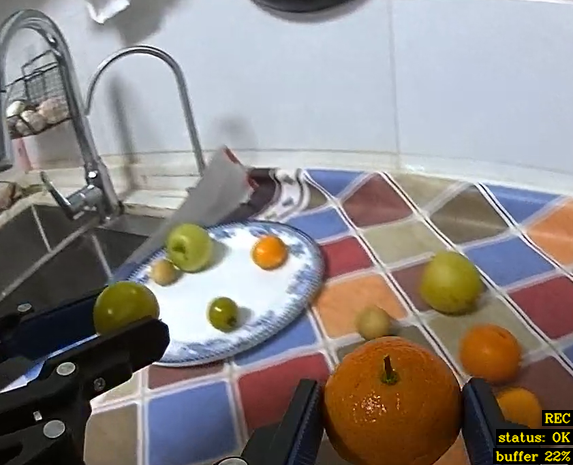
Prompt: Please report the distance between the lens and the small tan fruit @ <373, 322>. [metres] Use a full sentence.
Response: Along the camera's viewing axis, the small tan fruit @ <373, 322> is 0.299m out.

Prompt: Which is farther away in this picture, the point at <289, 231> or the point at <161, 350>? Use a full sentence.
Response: Of the two, the point at <289, 231> and the point at <161, 350>, the farther is the point at <289, 231>.

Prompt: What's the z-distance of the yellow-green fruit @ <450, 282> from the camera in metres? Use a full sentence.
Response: The yellow-green fruit @ <450, 282> has a depth from the camera of 0.296m.

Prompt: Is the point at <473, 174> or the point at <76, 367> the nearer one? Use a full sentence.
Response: In the depth comparison of the point at <473, 174> and the point at <76, 367>, the closer one is the point at <76, 367>.

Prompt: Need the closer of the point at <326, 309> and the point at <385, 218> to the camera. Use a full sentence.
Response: Of the point at <326, 309> and the point at <385, 218>, the lower depth value goes to the point at <326, 309>.

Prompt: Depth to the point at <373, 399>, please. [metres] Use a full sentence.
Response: The distance between the lens and the point at <373, 399> is 0.098m.

